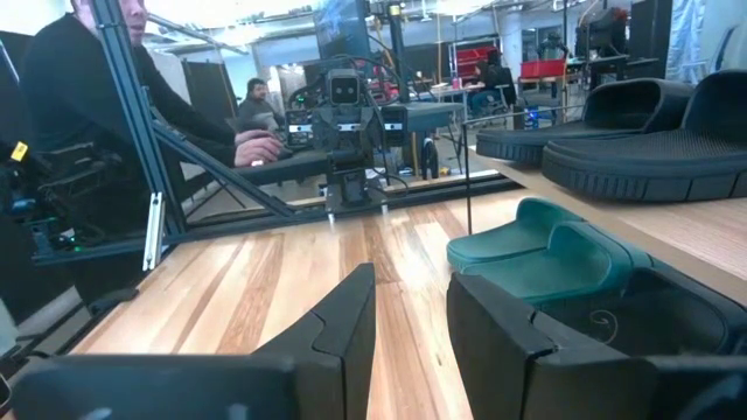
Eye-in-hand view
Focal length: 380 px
left or right of the jaws: the black slide at (x=634, y=106)
Tell me briefly. Answer: Right, as far as I can tell.
which way in the cam pic up or down so the jaws face the black slide at (x=634, y=106)
Answer in a sentence. Answer: Head up to aim at the black slide at (x=634, y=106).
Do we move right or left to line up with the dark green slide at (x=585, y=266)? Answer in a sentence. Answer: It's right for the dark green slide at (x=585, y=266).
How far ahead along the tool axis is the dark green slide at (x=585, y=266) from the TCP (metres)? Tell me briefly. Answer: Still 0.255 m.
